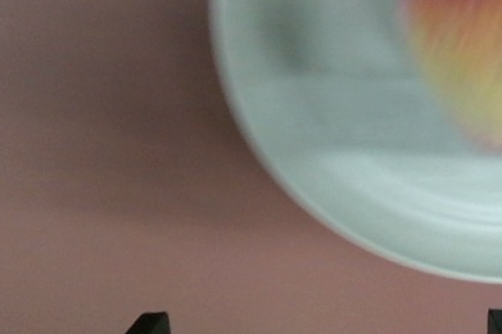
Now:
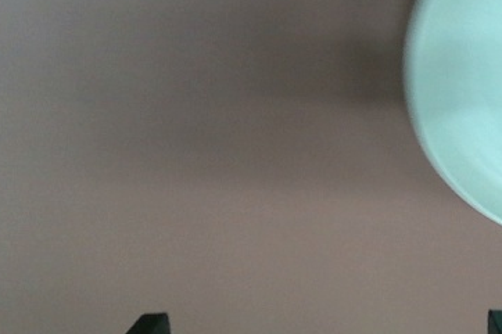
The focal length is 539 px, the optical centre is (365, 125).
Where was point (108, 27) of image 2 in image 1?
out of view
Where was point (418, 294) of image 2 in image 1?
[285, 320]
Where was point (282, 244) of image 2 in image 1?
[117, 256]
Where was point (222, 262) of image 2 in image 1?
[52, 275]
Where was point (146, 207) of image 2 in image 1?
out of view
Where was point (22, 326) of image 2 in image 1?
out of view
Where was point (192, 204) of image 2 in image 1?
[2, 204]
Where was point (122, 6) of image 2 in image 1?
out of view
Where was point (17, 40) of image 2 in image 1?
out of view
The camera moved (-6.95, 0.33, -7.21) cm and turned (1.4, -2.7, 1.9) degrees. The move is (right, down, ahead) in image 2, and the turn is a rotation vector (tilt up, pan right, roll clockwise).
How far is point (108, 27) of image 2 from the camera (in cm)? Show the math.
Match in image 1: out of view, so can't triangulate
Estimated depth ≈ 32.5 cm
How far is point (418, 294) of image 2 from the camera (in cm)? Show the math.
Match in image 1: (285, 320)
Lens distortion: small
Corrected for the turn = (285, 320) rotated by (-1.4, 2.7, -1.9) degrees = (317, 336)
Parallax in x = 317 − 418 = -101 px
Pixels from centre = 317 − 365 = -48 px
Depth = (focal length × move right − pixels from centre × move ahead) ÷ parallax = (539 × (-6.95) − (-48) × (-7.21)) ÷ (-101) = (-3746.05 − 346.08) ÷ (-101) = -4092.13 ÷ (-101) = 40.5 cm
